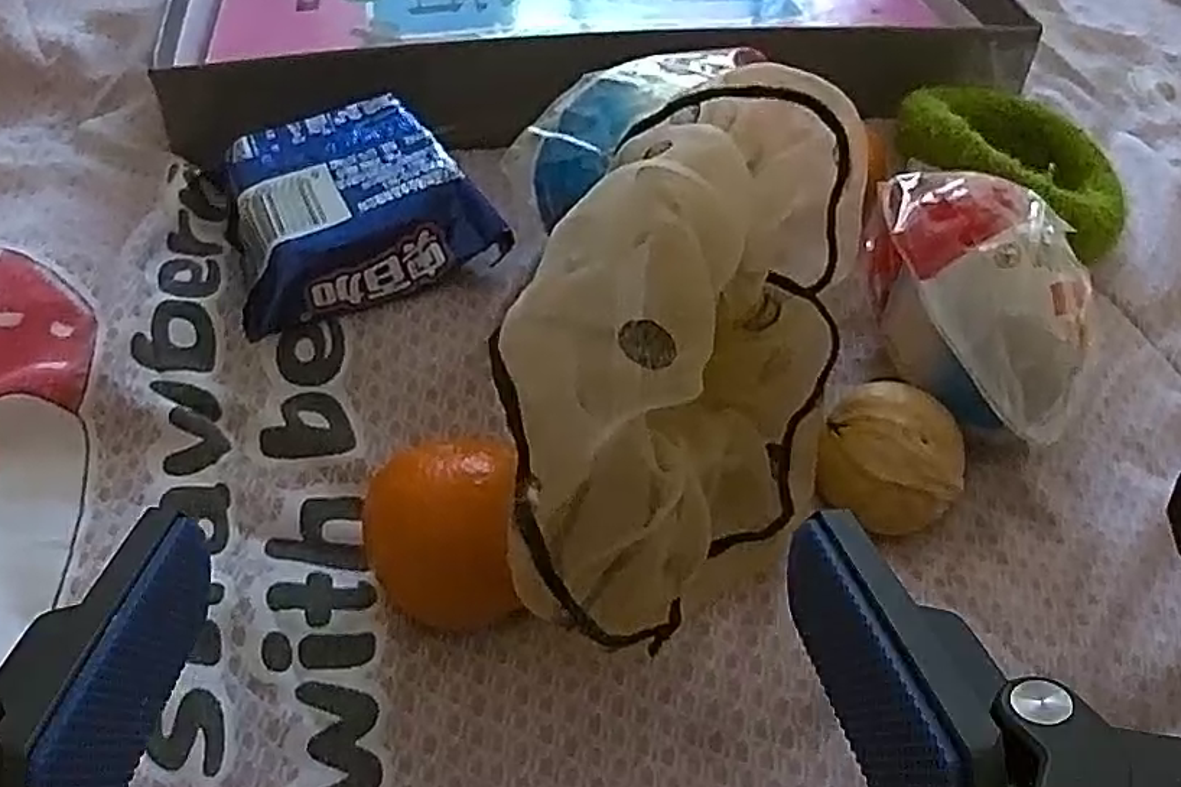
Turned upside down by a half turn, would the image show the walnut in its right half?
no
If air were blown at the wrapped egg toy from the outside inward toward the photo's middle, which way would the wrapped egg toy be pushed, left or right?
left
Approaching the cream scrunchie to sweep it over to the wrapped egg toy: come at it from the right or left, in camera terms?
left
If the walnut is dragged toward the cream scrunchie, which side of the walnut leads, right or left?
left
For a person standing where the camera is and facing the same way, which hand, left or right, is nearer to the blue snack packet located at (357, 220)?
left
